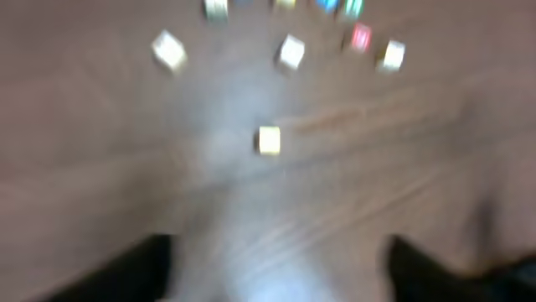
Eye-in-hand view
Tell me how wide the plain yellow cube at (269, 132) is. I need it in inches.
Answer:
approx. 1.2 inches
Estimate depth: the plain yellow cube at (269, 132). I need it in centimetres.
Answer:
approx. 39.3 centimetres
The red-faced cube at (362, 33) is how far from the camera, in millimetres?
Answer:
approx. 427 millimetres
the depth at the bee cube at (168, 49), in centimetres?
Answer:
approx. 36.1 centimetres
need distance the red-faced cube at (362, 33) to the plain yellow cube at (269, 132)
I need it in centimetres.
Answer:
approx. 21.9 centimetres
